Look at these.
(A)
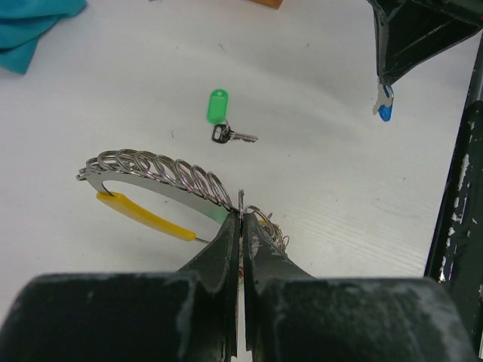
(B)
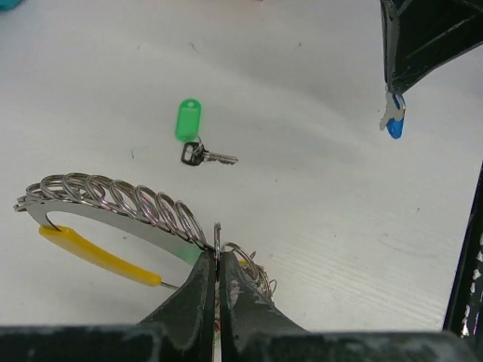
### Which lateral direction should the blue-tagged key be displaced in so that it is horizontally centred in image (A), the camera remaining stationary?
Left.

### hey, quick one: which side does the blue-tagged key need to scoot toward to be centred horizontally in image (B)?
Left.

